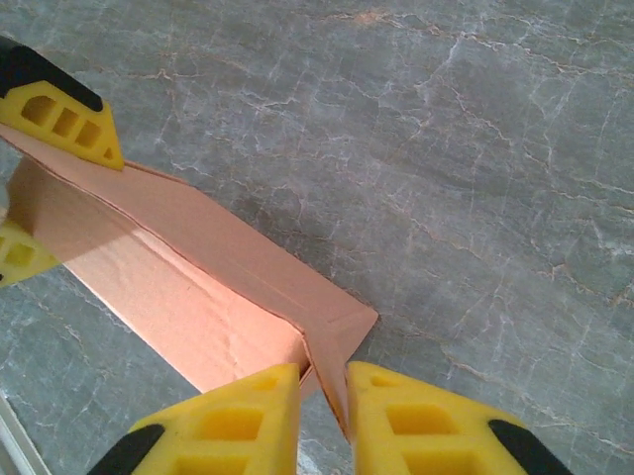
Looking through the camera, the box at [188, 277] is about 0.129 m away.
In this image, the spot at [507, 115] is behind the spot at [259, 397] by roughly 0.147 m.
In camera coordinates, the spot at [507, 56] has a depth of 0.227 m.
